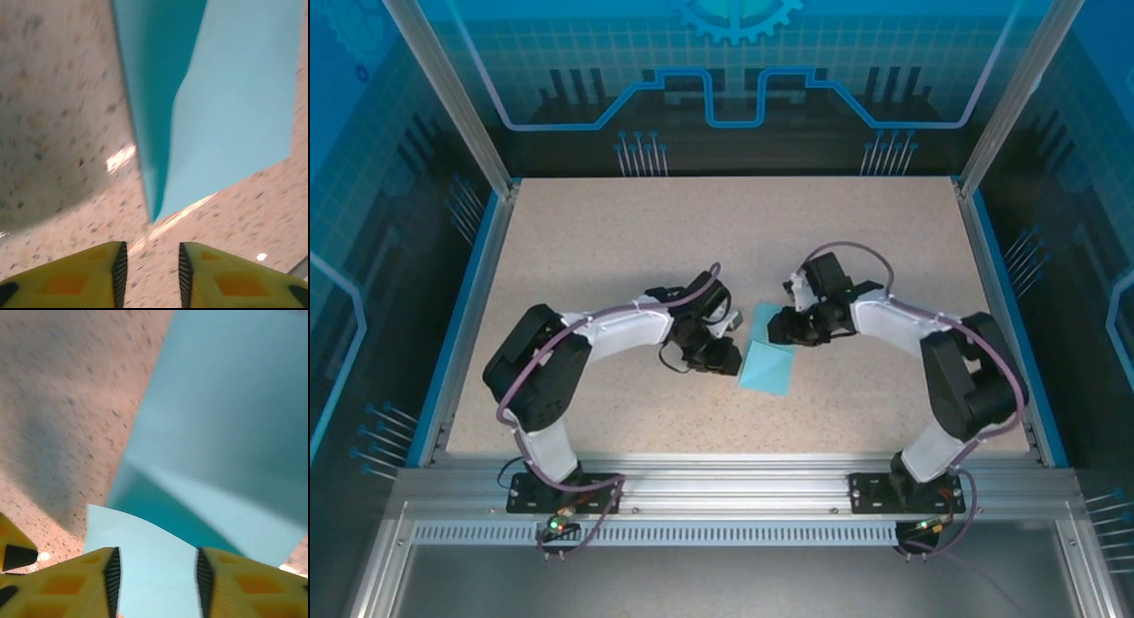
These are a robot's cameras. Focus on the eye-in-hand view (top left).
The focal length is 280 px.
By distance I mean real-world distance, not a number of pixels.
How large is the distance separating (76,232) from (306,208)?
6.70 inches

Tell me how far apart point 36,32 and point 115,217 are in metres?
0.08

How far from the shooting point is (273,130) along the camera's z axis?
15.4 centimetres

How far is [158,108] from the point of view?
0.11m

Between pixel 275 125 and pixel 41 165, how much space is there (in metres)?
0.12

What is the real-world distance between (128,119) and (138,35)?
31 millimetres

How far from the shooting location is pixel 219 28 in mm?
114

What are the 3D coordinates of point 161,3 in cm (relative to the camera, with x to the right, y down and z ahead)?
(0.3, -5.4, 9.9)

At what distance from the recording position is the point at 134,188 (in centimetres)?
11.9

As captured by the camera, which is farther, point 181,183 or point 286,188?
point 286,188

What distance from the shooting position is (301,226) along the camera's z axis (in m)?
0.21

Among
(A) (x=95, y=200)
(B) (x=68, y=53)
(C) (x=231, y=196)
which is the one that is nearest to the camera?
(B) (x=68, y=53)

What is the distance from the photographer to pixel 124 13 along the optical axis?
0.09 metres

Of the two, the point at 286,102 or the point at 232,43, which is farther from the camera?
the point at 286,102

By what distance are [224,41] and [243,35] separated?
1.1 cm

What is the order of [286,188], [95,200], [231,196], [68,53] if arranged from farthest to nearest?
[286,188] > [231,196] > [95,200] > [68,53]

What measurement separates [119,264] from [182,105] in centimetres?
6.8

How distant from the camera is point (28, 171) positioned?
0.10 meters

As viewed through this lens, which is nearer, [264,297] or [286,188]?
[264,297]

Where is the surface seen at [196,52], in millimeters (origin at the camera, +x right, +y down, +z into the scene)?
(17, -41, 112)

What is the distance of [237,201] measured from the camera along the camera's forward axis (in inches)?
6.24

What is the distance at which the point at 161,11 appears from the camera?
0.10m

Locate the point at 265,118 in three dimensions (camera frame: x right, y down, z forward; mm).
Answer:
(59, -19, 147)
